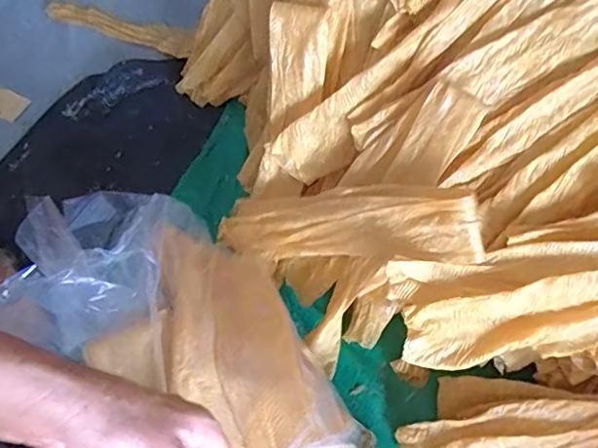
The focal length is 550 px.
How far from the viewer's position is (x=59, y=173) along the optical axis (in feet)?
2.731

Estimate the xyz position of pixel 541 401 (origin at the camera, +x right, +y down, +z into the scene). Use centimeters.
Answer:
(26.0, 19.1, 59.4)

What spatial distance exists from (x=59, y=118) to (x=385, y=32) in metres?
0.547

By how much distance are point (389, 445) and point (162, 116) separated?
1.892 ft

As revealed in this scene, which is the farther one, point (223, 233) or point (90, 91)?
point (90, 91)

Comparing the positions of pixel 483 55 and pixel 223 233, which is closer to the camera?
pixel 483 55

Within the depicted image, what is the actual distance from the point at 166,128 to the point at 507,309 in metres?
0.574

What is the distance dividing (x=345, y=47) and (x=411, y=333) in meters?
0.325

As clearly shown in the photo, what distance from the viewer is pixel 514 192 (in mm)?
561

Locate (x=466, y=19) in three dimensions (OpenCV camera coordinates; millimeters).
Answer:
(173, -212, 575)

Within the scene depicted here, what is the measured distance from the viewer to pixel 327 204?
628mm

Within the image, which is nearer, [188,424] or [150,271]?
[188,424]

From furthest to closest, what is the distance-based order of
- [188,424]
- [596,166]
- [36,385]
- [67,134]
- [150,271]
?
[67,134], [596,166], [150,271], [188,424], [36,385]

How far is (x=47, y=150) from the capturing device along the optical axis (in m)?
0.855

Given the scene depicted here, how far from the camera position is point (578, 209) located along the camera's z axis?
55.1cm

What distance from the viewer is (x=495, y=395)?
0.624 meters

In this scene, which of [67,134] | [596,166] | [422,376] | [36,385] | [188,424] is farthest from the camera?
[67,134]

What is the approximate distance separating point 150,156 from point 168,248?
1.147ft

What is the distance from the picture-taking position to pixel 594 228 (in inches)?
21.02

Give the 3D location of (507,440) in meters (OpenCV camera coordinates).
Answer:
(0.224, 0.232, 0.593)

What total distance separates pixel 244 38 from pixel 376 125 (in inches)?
11.02

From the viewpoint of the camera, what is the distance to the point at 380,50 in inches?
23.74

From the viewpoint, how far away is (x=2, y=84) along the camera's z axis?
905mm
